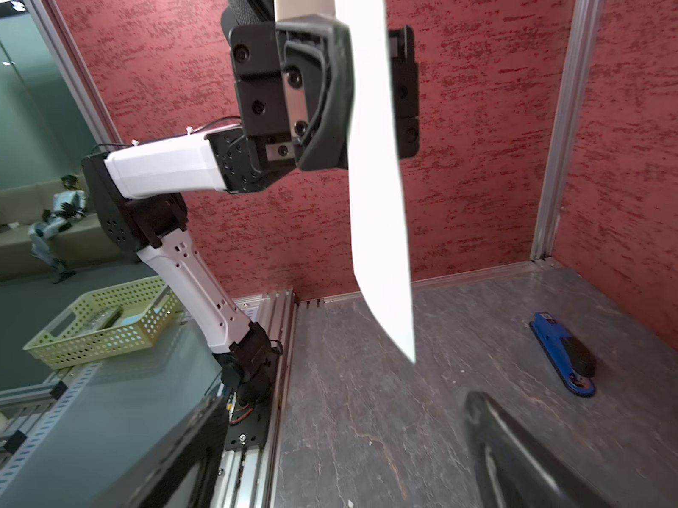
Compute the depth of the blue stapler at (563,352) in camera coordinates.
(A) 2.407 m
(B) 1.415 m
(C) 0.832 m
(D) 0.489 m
(D) 0.489 m
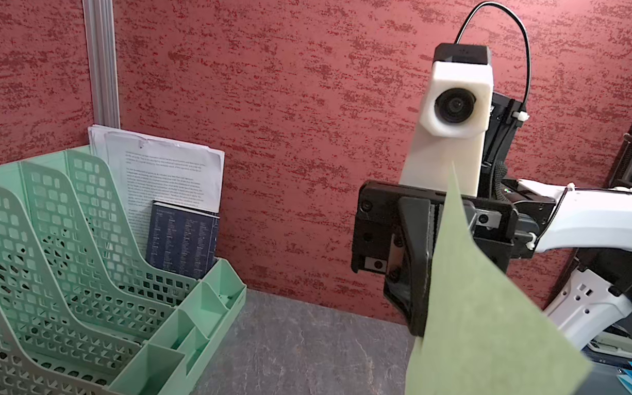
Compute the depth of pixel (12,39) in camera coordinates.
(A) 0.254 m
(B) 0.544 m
(B) 0.544 m
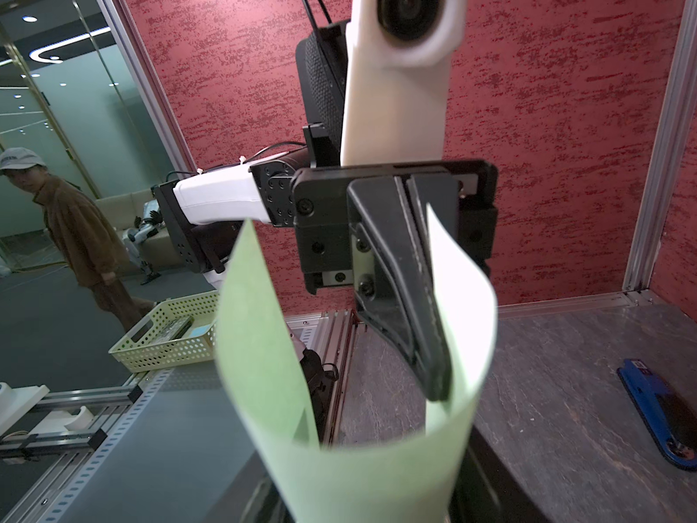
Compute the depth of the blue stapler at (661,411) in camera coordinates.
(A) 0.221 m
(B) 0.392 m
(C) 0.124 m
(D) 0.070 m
(B) 0.392 m
